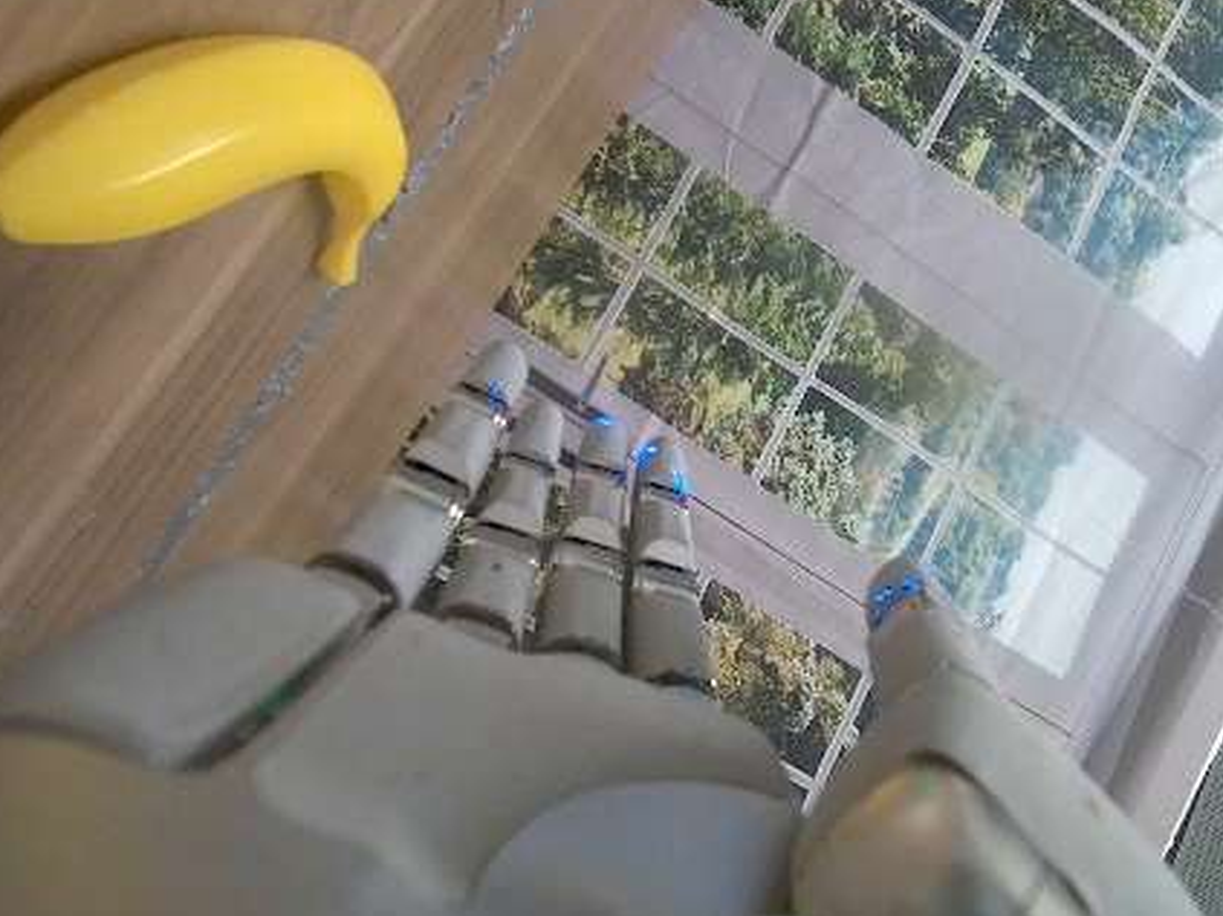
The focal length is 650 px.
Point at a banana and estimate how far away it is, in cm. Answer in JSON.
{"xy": [221, 117], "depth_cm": 17.1}
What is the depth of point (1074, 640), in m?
0.709
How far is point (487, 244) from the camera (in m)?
0.497
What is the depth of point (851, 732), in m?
0.666
